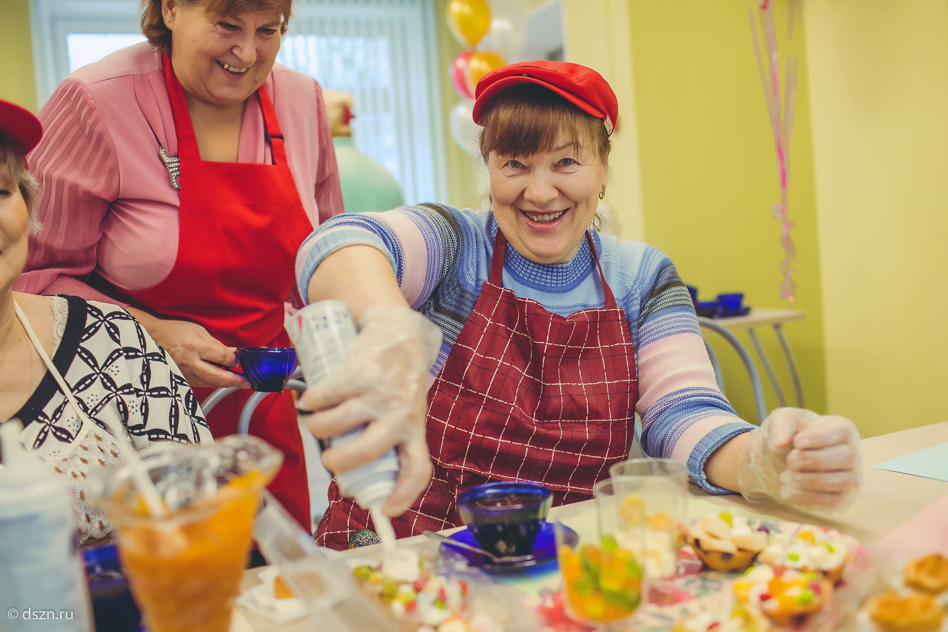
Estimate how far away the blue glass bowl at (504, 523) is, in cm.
74.9
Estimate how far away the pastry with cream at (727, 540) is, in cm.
72.8
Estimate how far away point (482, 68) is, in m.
3.965
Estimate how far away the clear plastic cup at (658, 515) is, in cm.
72.0
